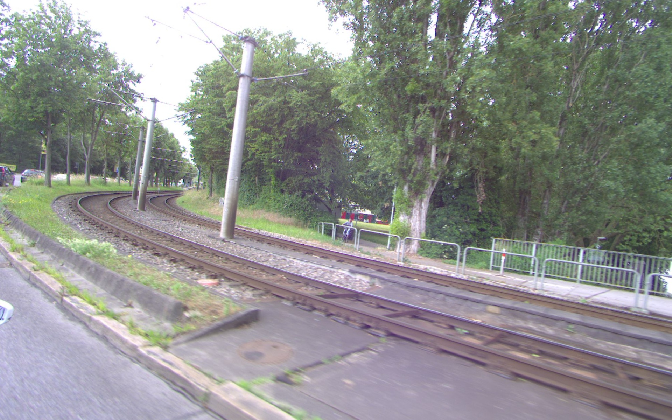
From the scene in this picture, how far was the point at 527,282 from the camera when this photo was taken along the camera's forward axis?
36.6 feet

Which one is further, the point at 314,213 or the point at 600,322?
the point at 314,213

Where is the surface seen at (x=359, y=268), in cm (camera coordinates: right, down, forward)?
(54, 117, 847)

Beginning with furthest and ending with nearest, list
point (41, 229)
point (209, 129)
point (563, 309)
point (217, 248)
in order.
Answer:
point (209, 129), point (217, 248), point (41, 229), point (563, 309)

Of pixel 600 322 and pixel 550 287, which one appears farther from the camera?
pixel 550 287

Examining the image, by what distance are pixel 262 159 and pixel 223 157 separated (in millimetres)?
12569

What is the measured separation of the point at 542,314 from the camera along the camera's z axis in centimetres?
574

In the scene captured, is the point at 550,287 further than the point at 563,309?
Yes

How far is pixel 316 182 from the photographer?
2646 centimetres

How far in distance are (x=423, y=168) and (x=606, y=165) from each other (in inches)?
332

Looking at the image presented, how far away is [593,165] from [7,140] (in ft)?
270

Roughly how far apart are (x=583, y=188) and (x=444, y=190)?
6.69 meters

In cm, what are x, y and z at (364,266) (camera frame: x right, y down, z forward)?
(77, 127, 971)

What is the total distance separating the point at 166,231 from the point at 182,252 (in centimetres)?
496

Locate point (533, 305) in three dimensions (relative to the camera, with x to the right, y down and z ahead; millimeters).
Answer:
(3620, 1531, 6394)

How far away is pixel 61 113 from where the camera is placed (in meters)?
26.0

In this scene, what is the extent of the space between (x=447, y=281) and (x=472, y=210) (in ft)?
34.7

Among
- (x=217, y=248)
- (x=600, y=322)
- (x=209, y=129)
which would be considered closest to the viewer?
(x=600, y=322)

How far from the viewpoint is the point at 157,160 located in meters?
79.5

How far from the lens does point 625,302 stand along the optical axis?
9.31 metres

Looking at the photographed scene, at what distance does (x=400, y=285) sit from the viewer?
24.0 feet

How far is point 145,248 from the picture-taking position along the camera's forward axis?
7748mm

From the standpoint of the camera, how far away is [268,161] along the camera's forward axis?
83.6 feet
